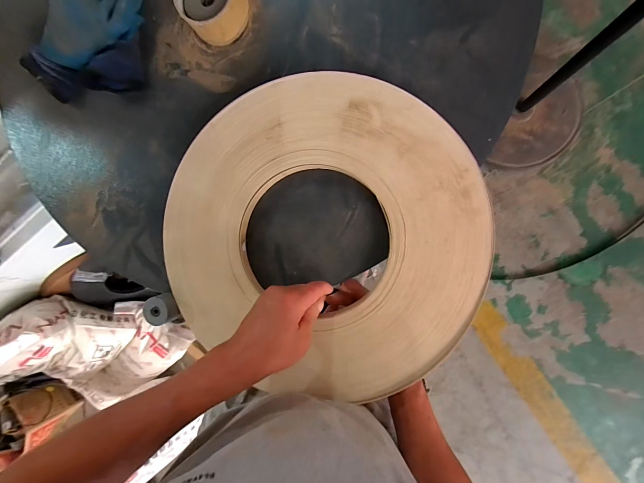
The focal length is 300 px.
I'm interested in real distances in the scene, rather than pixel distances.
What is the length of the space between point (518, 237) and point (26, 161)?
140.6 centimetres

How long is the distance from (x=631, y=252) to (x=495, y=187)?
520 mm

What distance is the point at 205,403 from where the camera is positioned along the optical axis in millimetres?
289

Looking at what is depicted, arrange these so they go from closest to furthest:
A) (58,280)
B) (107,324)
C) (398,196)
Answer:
(398,196)
(58,280)
(107,324)

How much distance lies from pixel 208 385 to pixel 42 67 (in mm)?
507

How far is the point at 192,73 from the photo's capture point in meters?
0.423

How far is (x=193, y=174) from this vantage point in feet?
1.337

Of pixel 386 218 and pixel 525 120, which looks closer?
pixel 386 218

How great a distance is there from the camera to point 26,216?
897mm

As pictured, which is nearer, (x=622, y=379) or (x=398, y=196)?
(x=398, y=196)

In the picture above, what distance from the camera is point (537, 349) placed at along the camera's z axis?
1150 millimetres

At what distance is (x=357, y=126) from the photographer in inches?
14.40

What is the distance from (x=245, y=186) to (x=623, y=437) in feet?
5.386

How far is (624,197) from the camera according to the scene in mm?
1075

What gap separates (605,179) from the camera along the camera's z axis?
112.4cm

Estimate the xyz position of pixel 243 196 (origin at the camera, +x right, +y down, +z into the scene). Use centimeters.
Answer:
(-10.5, -6.0, 40.0)

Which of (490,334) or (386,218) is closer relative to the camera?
(386,218)

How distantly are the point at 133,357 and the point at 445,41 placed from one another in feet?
5.218

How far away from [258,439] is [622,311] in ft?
4.752

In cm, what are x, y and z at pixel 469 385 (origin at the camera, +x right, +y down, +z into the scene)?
(58.6, 57.4, 119.2)

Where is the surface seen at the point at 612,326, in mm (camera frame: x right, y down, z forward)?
(1092, 321, 1125)

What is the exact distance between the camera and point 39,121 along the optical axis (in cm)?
47.9

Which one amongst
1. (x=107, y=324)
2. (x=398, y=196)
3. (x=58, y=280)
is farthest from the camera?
(x=107, y=324)
